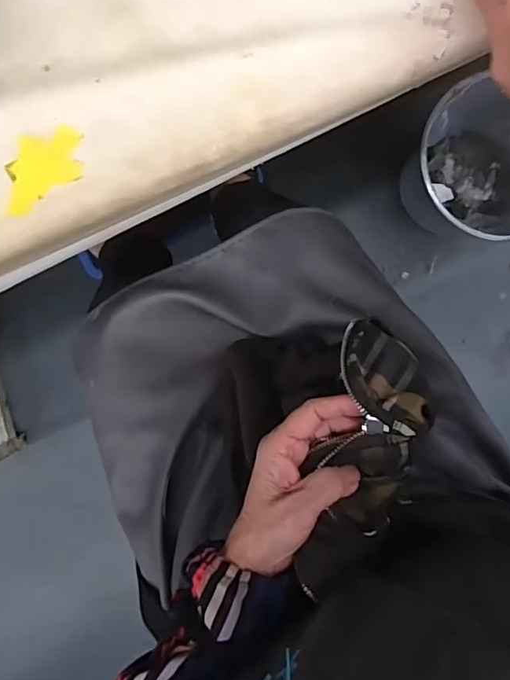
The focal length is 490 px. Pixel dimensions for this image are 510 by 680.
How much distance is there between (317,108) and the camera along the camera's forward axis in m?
0.28

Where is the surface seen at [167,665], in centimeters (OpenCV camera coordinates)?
(-5.1, 19.2, 31.8)

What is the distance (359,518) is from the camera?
329 mm

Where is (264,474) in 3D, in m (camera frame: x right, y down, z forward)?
(0.007, 0.084, 0.321)

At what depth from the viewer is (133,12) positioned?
274 mm

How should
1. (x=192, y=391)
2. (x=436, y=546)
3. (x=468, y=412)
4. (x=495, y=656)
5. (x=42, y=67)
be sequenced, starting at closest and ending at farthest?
1. (x=495, y=656)
2. (x=42, y=67)
3. (x=436, y=546)
4. (x=468, y=412)
5. (x=192, y=391)

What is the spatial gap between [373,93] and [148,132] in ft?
0.45

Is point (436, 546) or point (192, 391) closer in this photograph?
point (436, 546)

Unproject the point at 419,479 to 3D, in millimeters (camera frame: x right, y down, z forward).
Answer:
(135, 113, 406)

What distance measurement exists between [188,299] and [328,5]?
26.3 centimetres

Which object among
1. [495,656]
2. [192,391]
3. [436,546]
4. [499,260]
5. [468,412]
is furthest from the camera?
[499,260]

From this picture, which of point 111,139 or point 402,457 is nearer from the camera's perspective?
point 111,139

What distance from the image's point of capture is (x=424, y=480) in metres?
0.41

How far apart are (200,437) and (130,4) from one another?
13.03 inches

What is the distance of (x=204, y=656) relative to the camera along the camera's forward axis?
0.32 meters

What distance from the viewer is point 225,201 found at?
758 mm

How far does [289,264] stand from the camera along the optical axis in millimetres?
425

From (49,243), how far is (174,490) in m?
0.23

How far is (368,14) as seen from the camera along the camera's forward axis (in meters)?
0.27

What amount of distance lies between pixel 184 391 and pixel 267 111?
247 mm

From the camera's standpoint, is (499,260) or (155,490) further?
(499,260)

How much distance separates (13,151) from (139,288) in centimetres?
19.1

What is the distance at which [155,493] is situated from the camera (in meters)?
0.43
